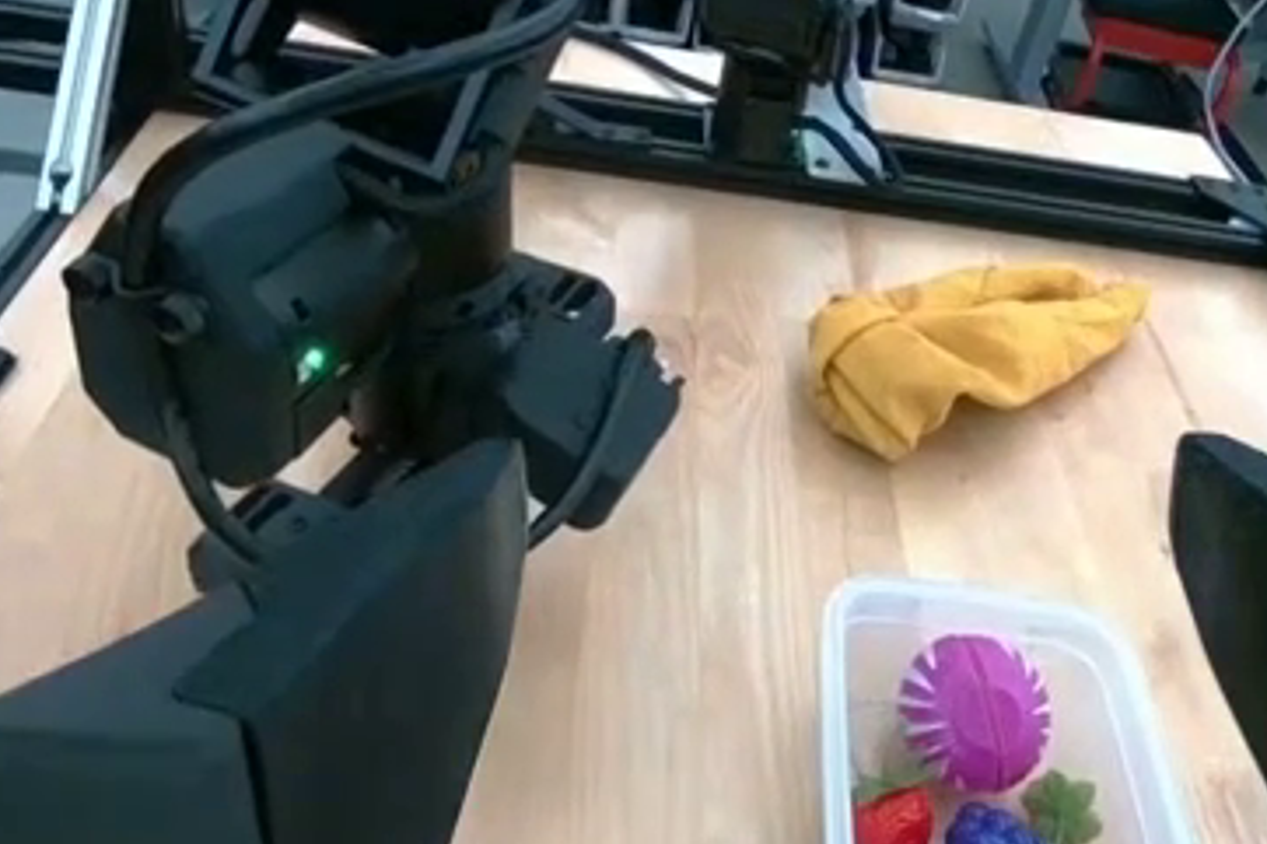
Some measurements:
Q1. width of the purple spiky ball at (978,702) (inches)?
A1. 2.1 in

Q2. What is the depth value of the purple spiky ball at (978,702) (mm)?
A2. 402 mm

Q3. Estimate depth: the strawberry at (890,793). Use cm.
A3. 39.6 cm

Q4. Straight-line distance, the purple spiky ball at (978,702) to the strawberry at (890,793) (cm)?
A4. 4.4 cm

